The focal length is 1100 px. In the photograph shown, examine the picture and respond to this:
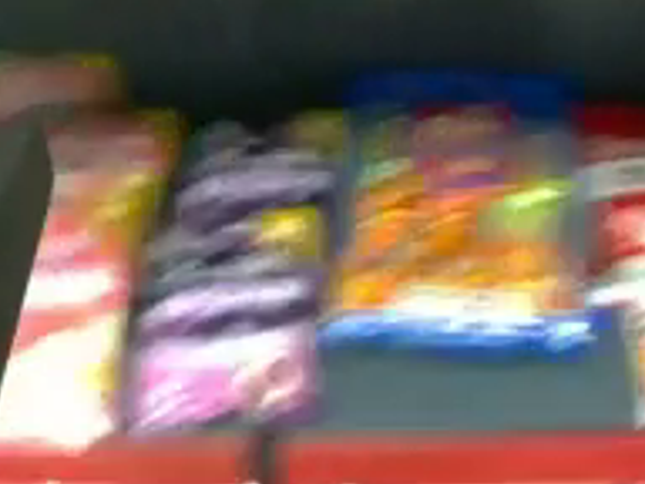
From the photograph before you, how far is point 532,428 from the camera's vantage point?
657 mm

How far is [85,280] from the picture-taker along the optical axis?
0.71m

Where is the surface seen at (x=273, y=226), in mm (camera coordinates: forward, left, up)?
(749, 32, 10)

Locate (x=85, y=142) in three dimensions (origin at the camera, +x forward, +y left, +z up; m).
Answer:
(0.805, 0.169, 0.071)

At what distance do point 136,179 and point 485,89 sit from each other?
0.26m

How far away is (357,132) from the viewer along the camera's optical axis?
773 mm

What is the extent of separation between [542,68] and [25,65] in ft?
1.27

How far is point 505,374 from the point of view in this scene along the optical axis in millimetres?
678

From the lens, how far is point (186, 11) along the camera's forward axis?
799 mm

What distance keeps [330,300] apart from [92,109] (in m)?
0.26

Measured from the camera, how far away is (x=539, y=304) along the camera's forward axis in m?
0.68

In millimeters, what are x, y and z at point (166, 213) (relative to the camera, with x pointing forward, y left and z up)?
(774, 107, 19)

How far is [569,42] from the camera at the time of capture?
802mm

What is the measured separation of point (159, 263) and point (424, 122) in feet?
0.68

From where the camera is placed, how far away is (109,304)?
70.7cm

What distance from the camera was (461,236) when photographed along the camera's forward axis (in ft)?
2.34
